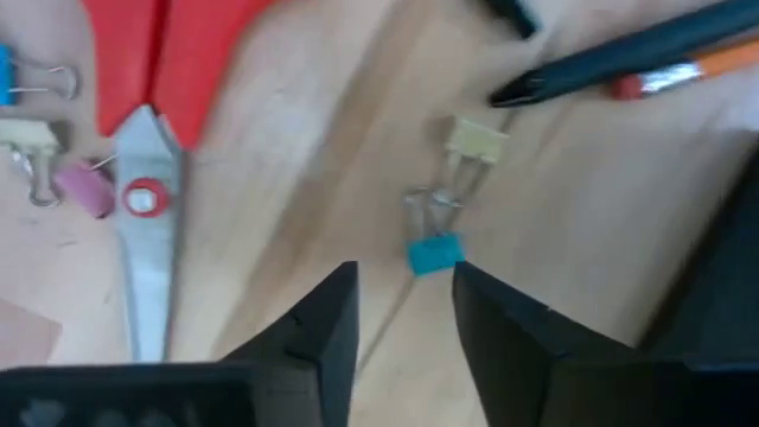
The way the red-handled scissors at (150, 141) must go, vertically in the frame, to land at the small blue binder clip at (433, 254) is down.
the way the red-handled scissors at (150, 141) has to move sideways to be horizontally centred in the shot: right.
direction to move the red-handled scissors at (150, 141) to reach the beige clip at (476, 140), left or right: right
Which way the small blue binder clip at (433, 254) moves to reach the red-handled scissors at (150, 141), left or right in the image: left.
